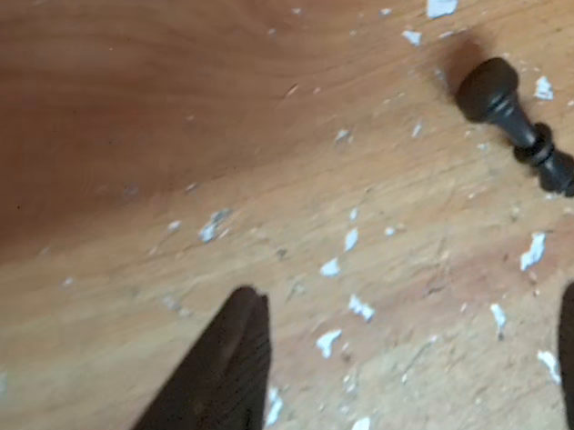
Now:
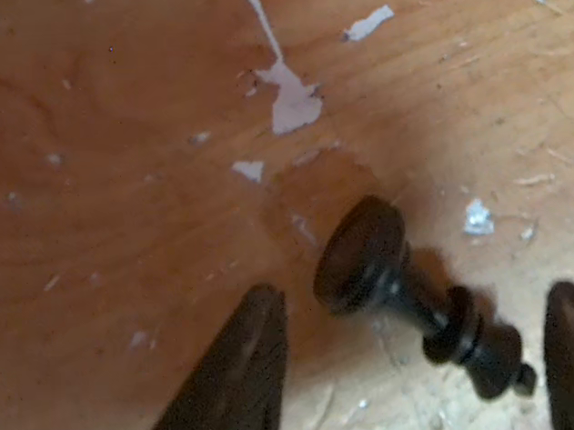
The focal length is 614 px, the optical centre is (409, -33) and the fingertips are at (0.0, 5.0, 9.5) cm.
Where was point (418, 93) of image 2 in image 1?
[512, 4]
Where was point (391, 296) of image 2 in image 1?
[505, 118]
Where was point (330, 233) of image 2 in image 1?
[460, 82]
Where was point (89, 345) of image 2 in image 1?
[312, 134]
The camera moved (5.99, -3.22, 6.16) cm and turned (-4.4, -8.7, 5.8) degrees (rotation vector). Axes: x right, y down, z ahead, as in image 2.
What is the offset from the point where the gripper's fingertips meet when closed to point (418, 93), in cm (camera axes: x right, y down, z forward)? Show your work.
In image 1: (512, 4)
Lens distortion: small
Corrected for the turn = (512, 4) rotated by (4.4, 8.7, -5.8) degrees = (612, -59)
Disparity in x = 612 − 418 = 194 px
Pixels from centre = 612 − 409 = 203 px
Depth = (focal length × move right − pixels from centre × move ahead) / disparity = (614 × 5.99 − 203 × 6.16) / 194 = (3677.86 − 1250.48) / 194 = 2427.38 / 194 = 12.5 cm
Right of the camera ≈ 0.2 cm
Down from the camera ≈ 2.4 cm
Offset = (right, down, depth) − fingertips = (0.2, 2.4, 12.5) − (0.0, 5.0, 9.5) = (0.2, -2.6, 3.0) cm
Is that point where the fingertips would close? no
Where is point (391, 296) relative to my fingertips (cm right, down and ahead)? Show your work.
In image 1: (505, 118)
Lens distortion: small
Corrected for the turn = (505, 118) rotated by (4.4, 8.7, -5.8) degrees = (614, 58)
Disparity in y = 58 − 296 = -238 px
Pixels from centre = 58 − (-33) = 91 px
Depth = (focal length × move down − pixels from centre × move ahead) / disparity = (614 × (-3.22) − 91 × 6.16) / (-238) = (-1977.08 − 560.56) / (-238) = -2537.64 / (-238) = 10.7 cm
Right of the camera ≈ -0.3 cm
Down from the camera ≈ 5.4 cm
Offset = (right, down, depth) − fingertips = (-0.3, 5.4, 10.7) − (0.0, 5.0, 9.5) = (-0.3, 0.4, 1.2) cm
Is that point where the fingertips would close? maybe
